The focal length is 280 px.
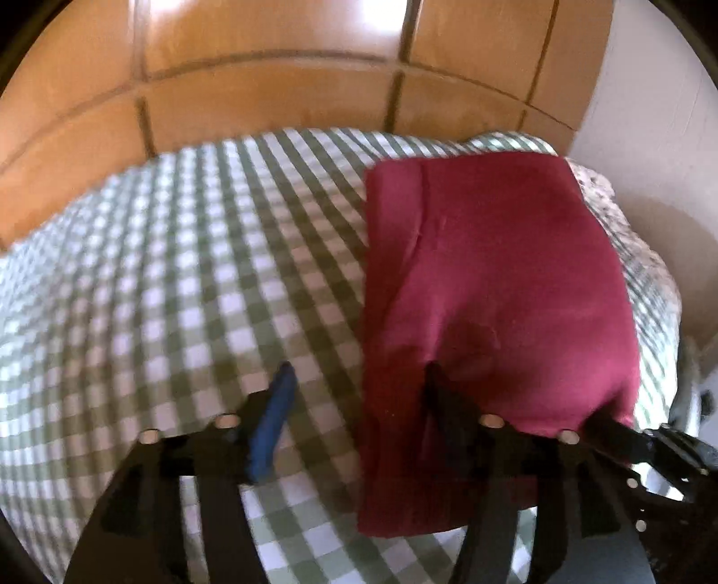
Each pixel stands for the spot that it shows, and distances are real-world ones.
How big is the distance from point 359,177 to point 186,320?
243 mm

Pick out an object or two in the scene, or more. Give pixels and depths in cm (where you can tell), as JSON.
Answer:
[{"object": "green-and-white checked tablecloth", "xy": [189, 288], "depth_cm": 18.8}, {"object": "folded dark red cloth garment", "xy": [494, 288]}]

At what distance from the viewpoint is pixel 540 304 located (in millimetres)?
131

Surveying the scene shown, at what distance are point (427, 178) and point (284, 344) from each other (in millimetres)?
158

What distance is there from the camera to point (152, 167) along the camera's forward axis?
27.8 centimetres

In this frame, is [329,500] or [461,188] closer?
[329,500]

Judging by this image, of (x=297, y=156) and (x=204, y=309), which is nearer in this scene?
(x=204, y=309)

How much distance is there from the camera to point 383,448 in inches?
4.25

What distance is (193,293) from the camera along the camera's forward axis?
186mm

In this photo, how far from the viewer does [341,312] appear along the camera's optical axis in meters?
0.194

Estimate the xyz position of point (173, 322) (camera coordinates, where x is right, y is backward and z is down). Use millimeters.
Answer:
(-134, -168, 14)

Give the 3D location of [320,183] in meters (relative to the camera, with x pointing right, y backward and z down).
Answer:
(-0.044, -0.295, -0.136)

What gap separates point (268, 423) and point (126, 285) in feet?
0.675

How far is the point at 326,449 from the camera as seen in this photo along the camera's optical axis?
0.448ft

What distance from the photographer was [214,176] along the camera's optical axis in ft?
0.925

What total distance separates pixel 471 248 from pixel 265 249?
0.162 meters

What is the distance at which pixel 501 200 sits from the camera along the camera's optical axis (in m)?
0.177

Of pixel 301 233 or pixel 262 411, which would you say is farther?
pixel 301 233
